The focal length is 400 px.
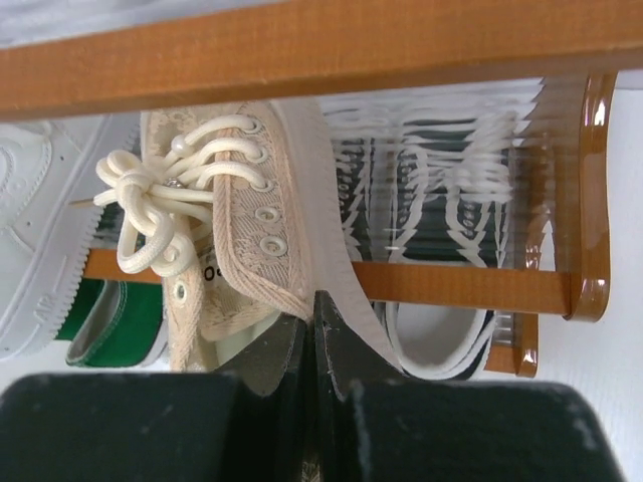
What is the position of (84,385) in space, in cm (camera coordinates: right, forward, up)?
(-2.0, 3.3, -1.2)

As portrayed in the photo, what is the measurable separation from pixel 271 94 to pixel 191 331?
84 mm

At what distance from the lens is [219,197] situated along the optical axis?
0.431ft

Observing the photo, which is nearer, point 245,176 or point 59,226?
point 245,176

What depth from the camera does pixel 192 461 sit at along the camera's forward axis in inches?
1.16

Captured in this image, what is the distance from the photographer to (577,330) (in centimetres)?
30.7

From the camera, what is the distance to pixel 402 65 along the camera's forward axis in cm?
7.7

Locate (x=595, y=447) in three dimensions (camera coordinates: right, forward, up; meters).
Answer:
(0.021, 0.031, -0.016)

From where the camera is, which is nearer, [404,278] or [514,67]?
[514,67]

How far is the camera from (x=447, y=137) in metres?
0.277

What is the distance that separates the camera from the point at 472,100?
27.4 centimetres

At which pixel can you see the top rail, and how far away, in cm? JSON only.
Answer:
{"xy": [301, 45], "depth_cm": 8.4}

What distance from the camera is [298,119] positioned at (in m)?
0.159

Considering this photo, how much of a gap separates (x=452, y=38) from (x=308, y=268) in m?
0.080

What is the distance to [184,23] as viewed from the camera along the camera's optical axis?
0.310 feet

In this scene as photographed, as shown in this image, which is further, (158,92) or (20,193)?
(20,193)

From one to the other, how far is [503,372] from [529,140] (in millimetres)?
169

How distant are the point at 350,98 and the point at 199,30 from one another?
0.669 ft
